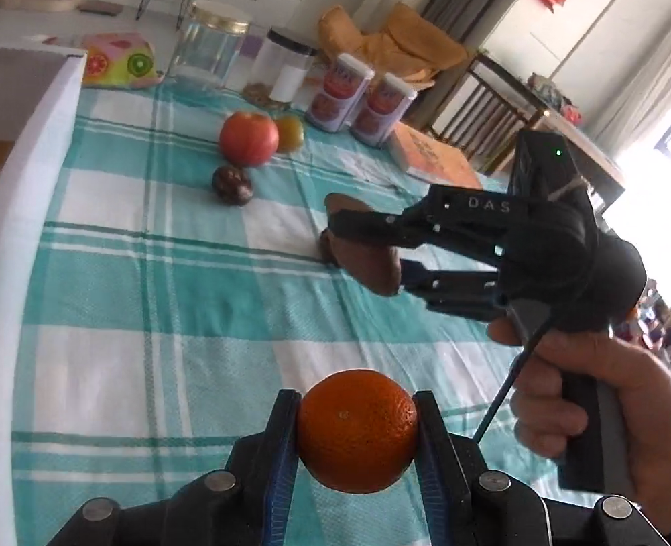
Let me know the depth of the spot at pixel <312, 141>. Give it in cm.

58.5 cm

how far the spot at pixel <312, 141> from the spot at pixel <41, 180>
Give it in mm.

410 mm

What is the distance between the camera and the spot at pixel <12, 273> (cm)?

18.3 cm

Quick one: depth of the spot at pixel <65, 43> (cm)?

40.1 cm

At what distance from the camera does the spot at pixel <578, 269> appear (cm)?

17.2 cm

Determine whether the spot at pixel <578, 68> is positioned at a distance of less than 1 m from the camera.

no

